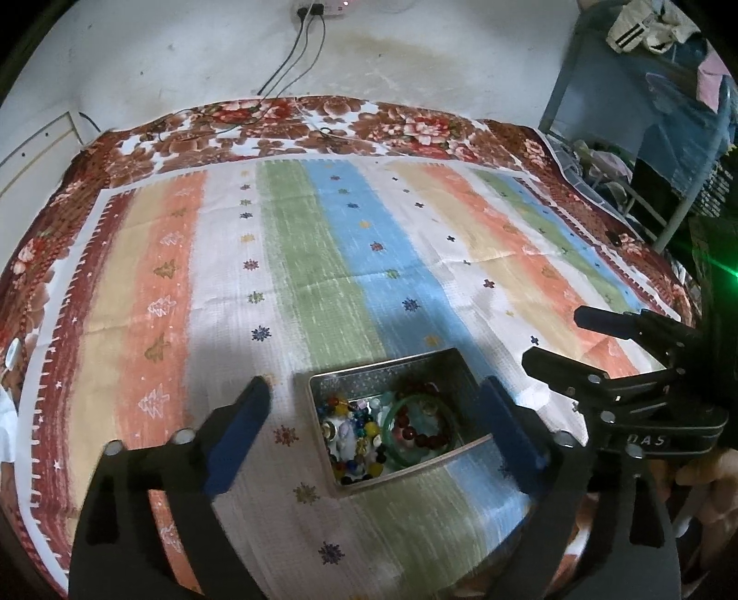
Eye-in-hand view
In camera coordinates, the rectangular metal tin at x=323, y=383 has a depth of 22.8 centimetres.
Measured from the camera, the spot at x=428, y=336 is 34.6 centimetres away.
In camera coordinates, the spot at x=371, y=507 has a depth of 20.1 centimetres.
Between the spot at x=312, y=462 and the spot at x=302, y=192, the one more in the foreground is the spot at x=312, y=462.
